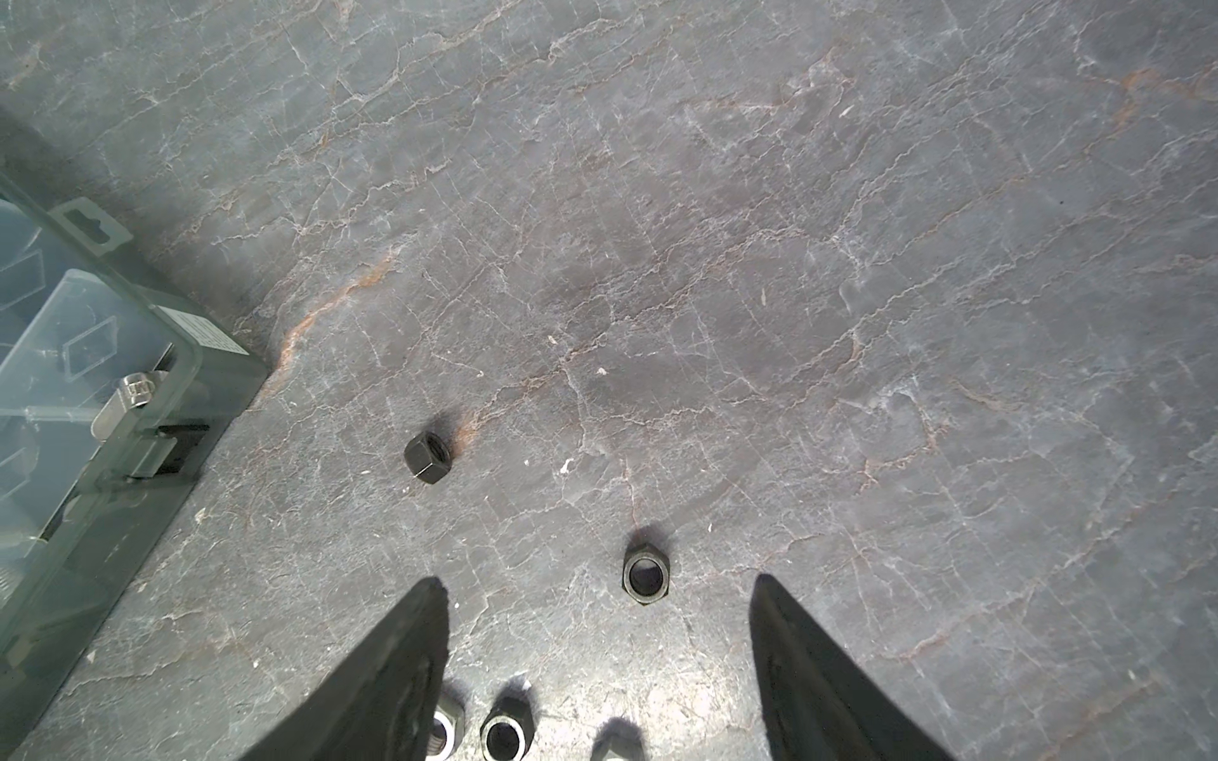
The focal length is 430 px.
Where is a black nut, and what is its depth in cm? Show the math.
Pixel: (429, 461)
Edge pixels: (412, 439), (443, 475)
Size in pixels = √((443 - 412)² + (475 - 439)²) = 48 px
Real size ≈ 2.2 cm
Depth = focal length × real size / size in pixels = 430 × 2.2 / 48 = 19.7 cm
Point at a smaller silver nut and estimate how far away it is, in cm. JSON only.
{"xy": [450, 715], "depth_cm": 19.2}
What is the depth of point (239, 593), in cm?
22.1
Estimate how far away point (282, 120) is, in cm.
25.8
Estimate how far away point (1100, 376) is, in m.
0.186
